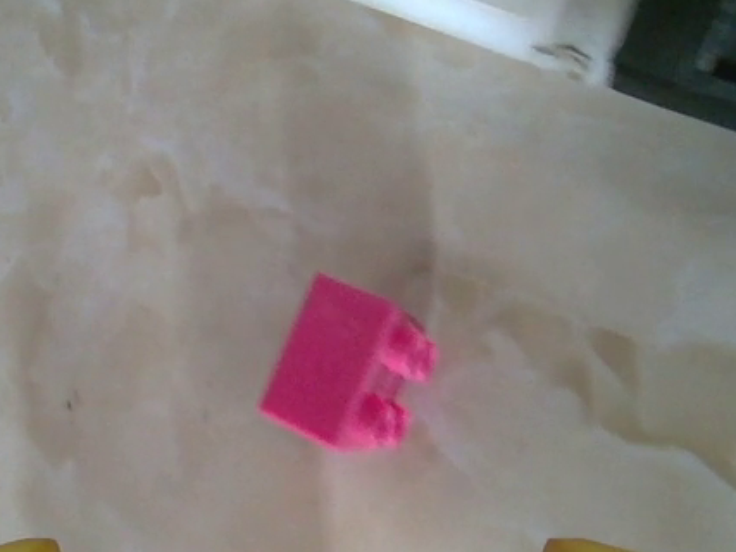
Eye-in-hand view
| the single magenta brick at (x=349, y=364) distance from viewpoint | 5.3 inches |
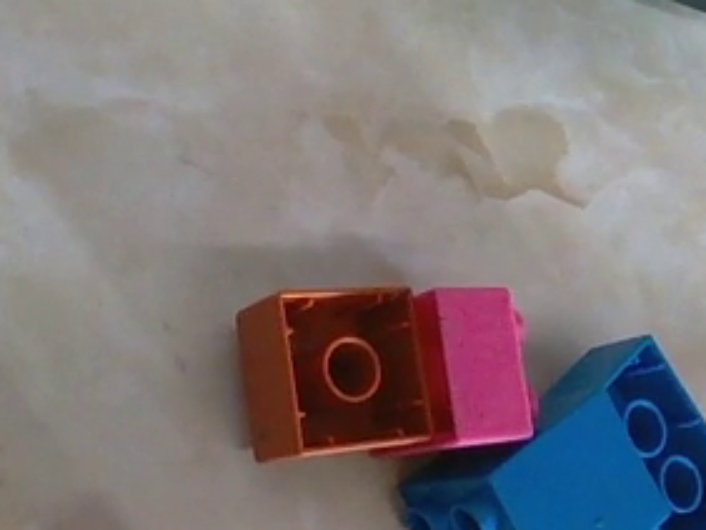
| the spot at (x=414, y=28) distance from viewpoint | 10.1 inches |
